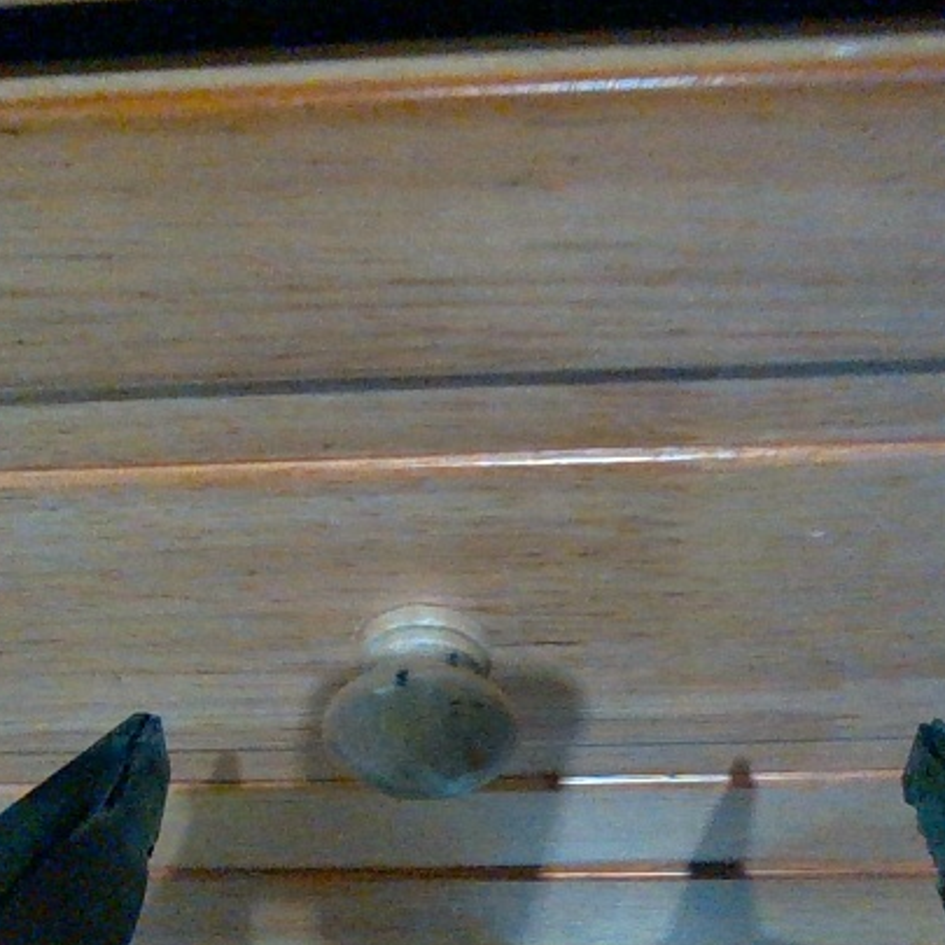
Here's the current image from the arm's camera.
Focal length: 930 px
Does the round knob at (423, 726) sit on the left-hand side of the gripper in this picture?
Yes.
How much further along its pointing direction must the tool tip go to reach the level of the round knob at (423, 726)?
0.8 cm.
